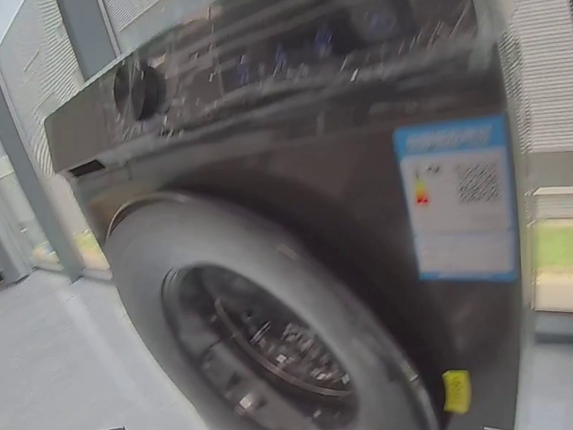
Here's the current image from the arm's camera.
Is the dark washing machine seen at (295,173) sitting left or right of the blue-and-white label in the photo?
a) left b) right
a) left
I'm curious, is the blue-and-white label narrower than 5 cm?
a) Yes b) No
b) No
